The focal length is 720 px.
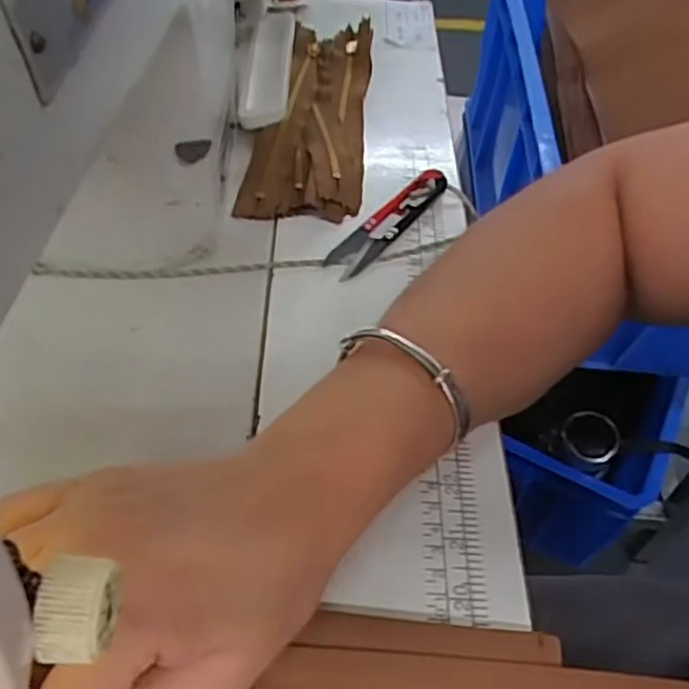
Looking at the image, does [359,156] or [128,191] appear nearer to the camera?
[128,191]

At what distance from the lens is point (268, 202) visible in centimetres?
42.2

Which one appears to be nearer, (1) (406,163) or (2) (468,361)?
(2) (468,361)

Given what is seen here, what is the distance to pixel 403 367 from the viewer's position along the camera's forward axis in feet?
0.915

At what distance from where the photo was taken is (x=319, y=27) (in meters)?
0.645

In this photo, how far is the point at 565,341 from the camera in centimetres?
31.4

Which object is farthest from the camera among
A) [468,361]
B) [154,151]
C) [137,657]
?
[154,151]

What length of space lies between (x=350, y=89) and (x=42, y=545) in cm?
38.1

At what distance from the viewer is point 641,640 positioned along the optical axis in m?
0.434

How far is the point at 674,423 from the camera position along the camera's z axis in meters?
0.907

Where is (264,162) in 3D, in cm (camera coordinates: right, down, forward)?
(-4.9, -11.0, 44.1)

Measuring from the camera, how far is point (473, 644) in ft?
0.858

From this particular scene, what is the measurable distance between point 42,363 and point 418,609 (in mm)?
201

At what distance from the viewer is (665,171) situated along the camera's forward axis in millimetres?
333

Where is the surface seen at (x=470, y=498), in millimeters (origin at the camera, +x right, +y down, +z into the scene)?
(54, 66, 309)

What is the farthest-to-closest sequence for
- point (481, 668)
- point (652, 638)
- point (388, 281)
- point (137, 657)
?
point (652, 638) → point (388, 281) → point (481, 668) → point (137, 657)

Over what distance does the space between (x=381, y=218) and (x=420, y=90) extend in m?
0.265

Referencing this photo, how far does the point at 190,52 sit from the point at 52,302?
14.1 centimetres

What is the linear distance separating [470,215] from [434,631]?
0.267 m

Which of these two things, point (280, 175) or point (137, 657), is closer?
point (137, 657)

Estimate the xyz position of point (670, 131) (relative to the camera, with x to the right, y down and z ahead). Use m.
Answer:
(0.148, -0.096, 0.338)

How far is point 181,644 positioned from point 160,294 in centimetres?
20.8

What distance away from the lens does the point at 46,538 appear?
0.218 meters
